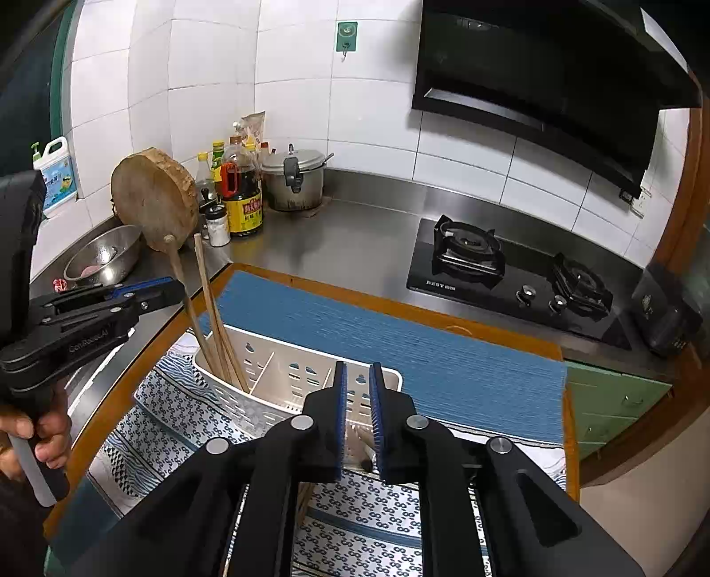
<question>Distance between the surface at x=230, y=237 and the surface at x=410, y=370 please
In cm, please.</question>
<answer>Best guess: 61.6 cm.</answer>
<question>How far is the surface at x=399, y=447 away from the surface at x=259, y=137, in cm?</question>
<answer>Roughly 116.2 cm in a straight line.</answer>
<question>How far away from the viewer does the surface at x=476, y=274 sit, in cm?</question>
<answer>The surface at x=476, y=274 sits about 68.0 cm away.</answer>
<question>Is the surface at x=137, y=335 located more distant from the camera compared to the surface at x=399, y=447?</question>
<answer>Yes.</answer>
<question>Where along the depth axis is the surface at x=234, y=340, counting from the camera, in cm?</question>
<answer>The surface at x=234, y=340 sits about 27.0 cm away.</answer>
